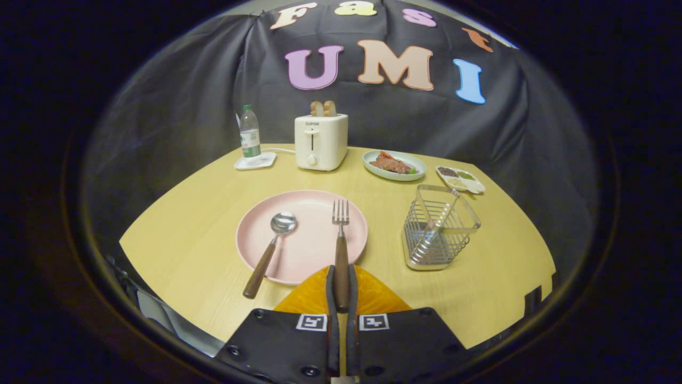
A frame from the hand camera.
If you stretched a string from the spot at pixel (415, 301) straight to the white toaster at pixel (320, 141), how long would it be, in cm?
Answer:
Roughly 42.9 cm.
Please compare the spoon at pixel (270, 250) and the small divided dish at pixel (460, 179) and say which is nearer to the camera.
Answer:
The spoon is nearer.
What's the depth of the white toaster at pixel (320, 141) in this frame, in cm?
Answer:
Approximately 41.9 cm.
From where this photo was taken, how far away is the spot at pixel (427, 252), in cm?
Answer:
I'd estimate 20.0 cm.
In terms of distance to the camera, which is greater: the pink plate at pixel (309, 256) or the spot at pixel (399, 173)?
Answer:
The spot at pixel (399, 173).
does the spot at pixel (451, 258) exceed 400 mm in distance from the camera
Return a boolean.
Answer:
false
